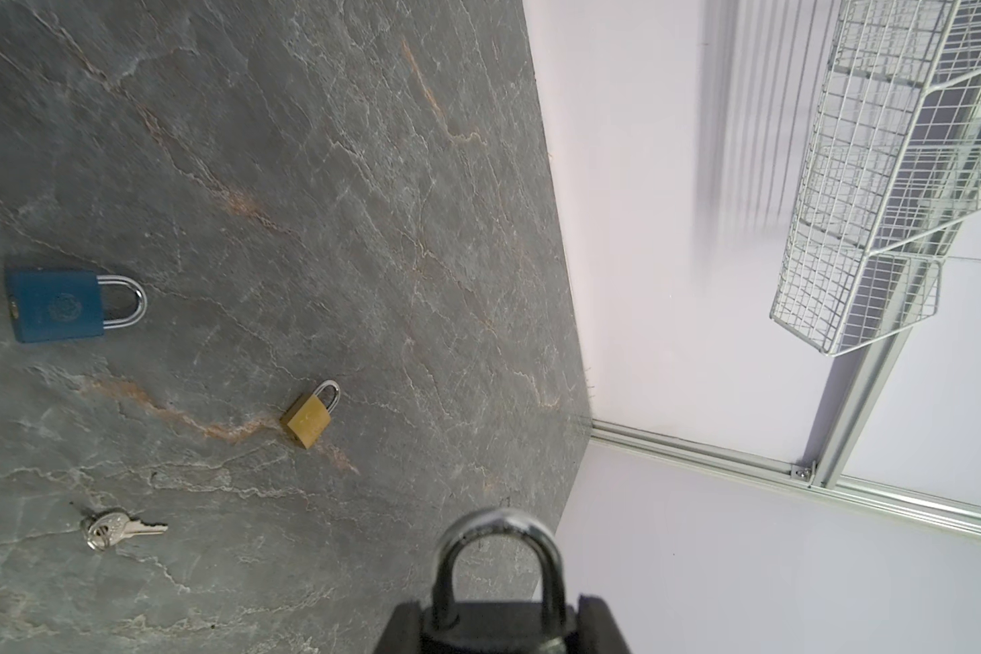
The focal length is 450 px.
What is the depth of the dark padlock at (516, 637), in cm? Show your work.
True span: about 2.7 cm
Edge pixels: (422, 639), (574, 636)
Span in pixels = sqrt((574 - 422)^2 + (639 - 636)^2) = 152 px
Depth = focal length * true span / span in pixels = 450 * 2.7 / 152 = 8.0 cm
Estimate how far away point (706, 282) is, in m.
0.616
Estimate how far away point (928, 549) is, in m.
0.687
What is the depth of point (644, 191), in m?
0.560
